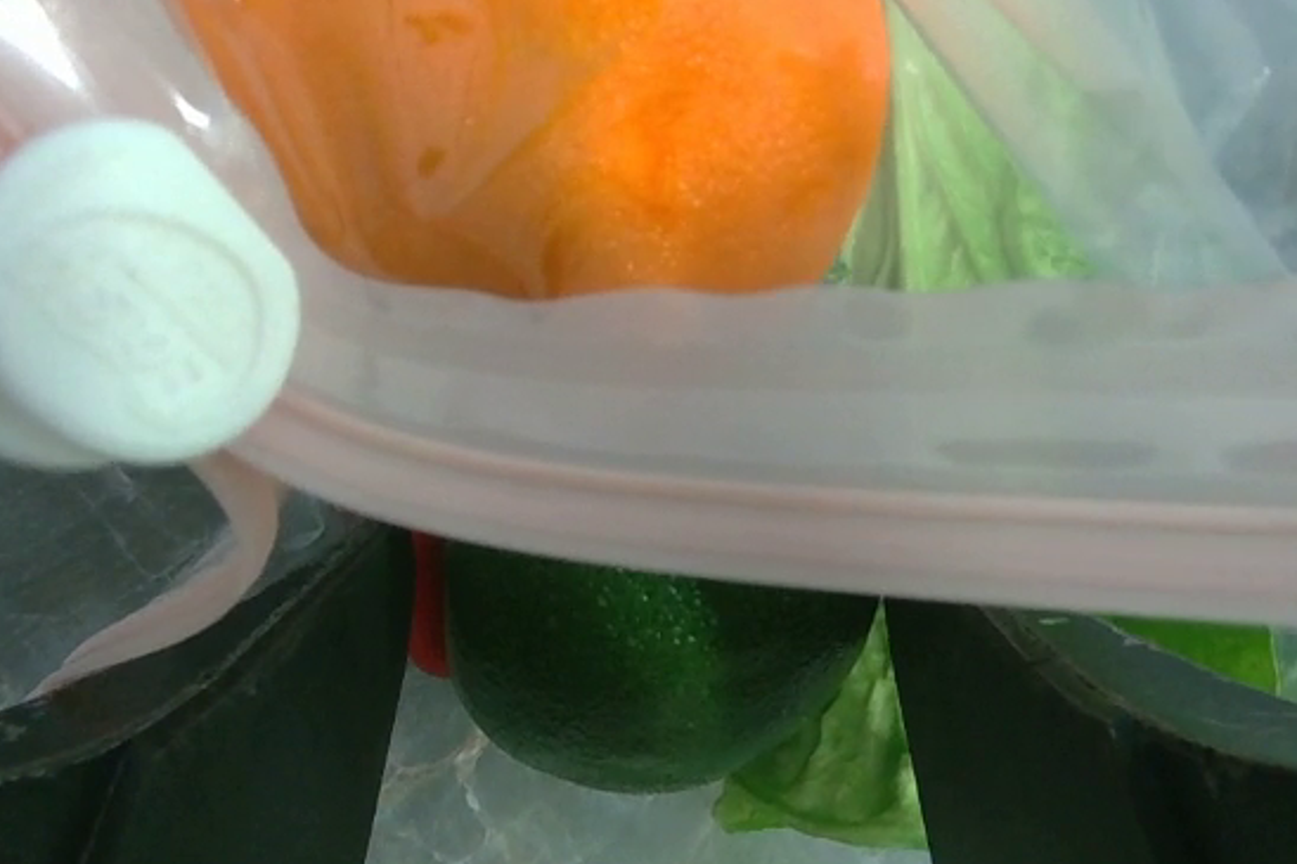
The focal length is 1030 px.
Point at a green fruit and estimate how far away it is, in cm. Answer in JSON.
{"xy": [640, 678], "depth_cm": 12.4}
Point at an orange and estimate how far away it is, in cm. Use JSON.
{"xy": [543, 34], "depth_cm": 10.9}
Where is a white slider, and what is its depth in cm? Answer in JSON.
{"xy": [88, 337], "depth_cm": 8.3}
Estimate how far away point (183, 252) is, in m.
0.086
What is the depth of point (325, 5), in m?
0.107
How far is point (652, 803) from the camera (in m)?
0.205
